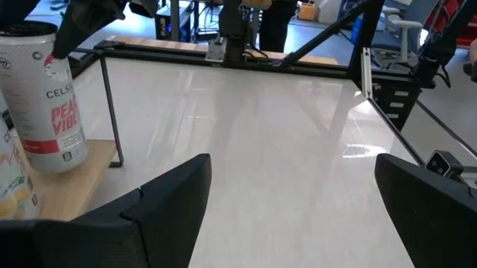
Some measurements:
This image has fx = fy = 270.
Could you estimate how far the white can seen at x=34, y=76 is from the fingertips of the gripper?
Around 278 mm.

